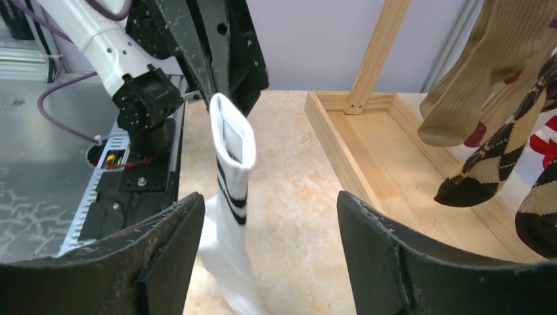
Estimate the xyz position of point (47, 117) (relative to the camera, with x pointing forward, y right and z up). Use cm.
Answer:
(53.4, -44.0, 8.1)

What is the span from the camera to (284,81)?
0.81 m

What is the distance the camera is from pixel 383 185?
52.7 cm

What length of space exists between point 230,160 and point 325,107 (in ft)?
1.88

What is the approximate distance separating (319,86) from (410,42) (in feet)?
0.91

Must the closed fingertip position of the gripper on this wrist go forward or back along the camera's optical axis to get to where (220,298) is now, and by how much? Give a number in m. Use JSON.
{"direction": "forward", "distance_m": 0.197}

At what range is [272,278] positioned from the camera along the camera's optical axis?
0.37 metres

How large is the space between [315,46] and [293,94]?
14.4 centimetres

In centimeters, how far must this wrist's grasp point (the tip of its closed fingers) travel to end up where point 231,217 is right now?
3.7

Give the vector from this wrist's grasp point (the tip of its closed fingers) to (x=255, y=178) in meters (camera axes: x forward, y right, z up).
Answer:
(0.358, -0.038, -0.013)

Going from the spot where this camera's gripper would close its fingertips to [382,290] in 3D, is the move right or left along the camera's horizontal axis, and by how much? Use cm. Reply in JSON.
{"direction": "right", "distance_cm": 3.7}

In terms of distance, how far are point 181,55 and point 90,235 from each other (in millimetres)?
299

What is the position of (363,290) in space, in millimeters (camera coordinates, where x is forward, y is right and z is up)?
(109, 33, -51)

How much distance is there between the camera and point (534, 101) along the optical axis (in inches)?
8.48

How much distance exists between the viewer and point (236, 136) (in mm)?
161

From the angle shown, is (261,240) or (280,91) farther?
(280,91)

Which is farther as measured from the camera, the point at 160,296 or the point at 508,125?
the point at 508,125

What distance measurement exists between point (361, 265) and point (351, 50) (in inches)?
30.44

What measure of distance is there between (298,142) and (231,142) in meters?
0.44

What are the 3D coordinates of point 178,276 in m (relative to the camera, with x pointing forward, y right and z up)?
(0.110, -0.039, -0.045)

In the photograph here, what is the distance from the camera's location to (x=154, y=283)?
0.09m

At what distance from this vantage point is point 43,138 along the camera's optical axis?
0.51 metres

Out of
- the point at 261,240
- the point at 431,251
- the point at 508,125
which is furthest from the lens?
the point at 261,240

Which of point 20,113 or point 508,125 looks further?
point 20,113

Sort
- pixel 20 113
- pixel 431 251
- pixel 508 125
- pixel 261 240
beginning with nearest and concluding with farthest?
pixel 431 251
pixel 508 125
pixel 261 240
pixel 20 113

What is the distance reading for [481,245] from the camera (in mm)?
449

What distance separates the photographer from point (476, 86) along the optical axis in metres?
0.39
